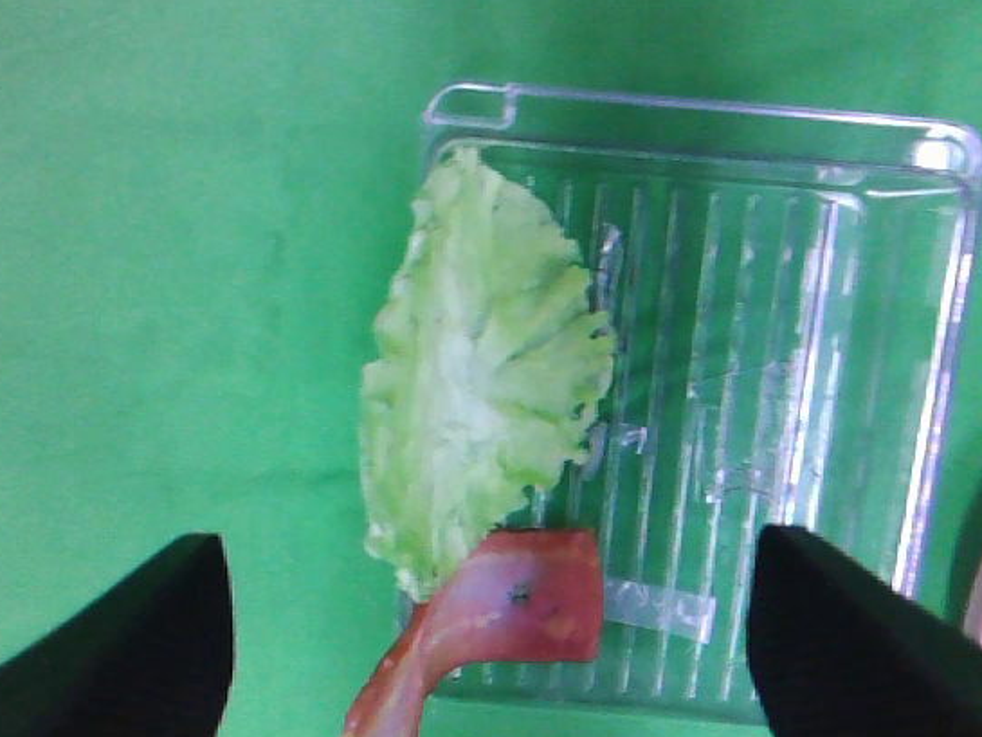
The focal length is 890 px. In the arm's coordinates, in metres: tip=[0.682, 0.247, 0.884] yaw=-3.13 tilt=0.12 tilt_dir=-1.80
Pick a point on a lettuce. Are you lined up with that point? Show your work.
Lettuce: at (489, 375)
Where the gripper would land: (467, 363)
Gap right in the picture ≈ 0.007 m
Gap up in the picture ≈ -0.005 m
Picture right, in the arm's axes = (cos(yaw), sin(yaw)) = (cos(-3.13), sin(-3.13)) = (-1.000, -0.012)
Picture up, in the arm's axes = (-sin(yaw), cos(yaw)) = (0.012, -1.000)
Move = gap right × picture right + gap up × picture up = 0.007 × (-1.000, -0.012) + (-0.005) × (0.012, -1.000) = (-0.007, 0.005) m
Goal = tip + move = (0.682, 0.247) + (-0.007, 0.005) = (0.675, 0.252) m
Distance to move = √((-0.007)² + 0.005²) = 0.009 m
Lined up (within 0.02 m)? 0.009 < 0.02, so yes
